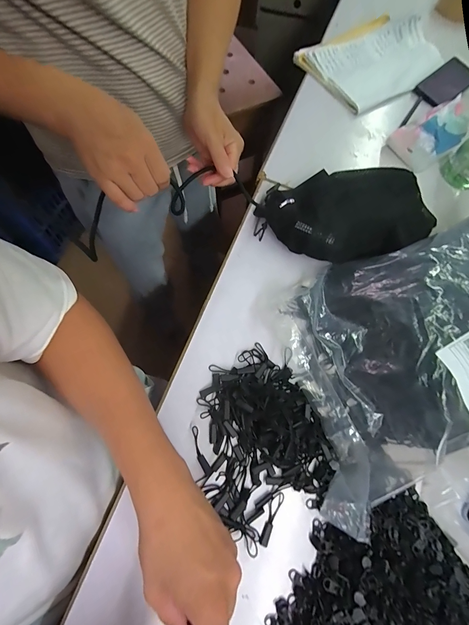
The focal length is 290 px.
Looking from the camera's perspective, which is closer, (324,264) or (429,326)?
(429,326)

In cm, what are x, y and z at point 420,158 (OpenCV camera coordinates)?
(34.4, -28.5, 54.1)

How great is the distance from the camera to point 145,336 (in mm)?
1274

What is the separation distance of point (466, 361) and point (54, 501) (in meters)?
0.424

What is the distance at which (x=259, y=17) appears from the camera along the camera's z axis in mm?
1530

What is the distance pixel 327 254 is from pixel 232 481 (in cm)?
34.1

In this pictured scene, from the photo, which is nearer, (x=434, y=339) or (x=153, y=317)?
(x=434, y=339)

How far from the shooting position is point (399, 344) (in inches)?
13.97

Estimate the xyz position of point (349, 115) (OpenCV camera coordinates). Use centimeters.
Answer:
(23.7, -40.5, 60.3)

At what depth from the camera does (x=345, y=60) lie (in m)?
0.657

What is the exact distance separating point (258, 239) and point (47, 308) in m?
0.326

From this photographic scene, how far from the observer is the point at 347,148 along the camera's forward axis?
60.0 centimetres

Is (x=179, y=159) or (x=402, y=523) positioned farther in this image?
(x=179, y=159)

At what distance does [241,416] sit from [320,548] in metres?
0.167

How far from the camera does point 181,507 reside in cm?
23.4

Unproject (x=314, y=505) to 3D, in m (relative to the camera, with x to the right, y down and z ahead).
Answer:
(0.096, 0.233, 0.354)

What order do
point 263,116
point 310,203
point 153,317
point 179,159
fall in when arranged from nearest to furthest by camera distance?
point 310,203 → point 179,159 → point 263,116 → point 153,317

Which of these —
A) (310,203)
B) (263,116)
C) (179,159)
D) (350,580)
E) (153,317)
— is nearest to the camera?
(350,580)

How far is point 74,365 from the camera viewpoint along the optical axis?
275 millimetres

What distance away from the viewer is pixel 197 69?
39.0 centimetres

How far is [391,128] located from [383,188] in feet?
0.947

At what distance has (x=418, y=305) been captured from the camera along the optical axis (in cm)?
34.7

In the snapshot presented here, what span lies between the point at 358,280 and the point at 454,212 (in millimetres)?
281
